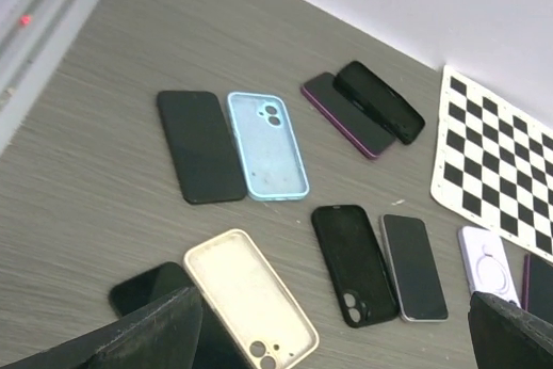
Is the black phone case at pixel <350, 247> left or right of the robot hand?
right

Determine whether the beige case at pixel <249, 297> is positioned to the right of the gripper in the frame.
no

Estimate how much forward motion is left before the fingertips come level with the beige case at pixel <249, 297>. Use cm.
17.7

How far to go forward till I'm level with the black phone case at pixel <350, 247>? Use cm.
27.0

